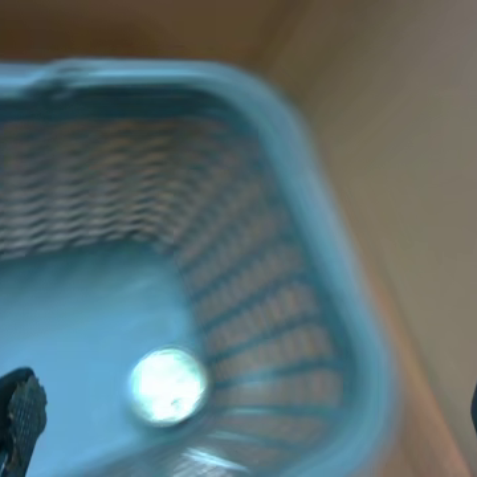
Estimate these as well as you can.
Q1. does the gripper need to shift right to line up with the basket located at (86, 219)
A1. nope

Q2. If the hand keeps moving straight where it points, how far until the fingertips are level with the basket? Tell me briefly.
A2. Still 32.5 centimetres.

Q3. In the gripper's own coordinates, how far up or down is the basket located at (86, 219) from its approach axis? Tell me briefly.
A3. Move 9.9 centimetres down.

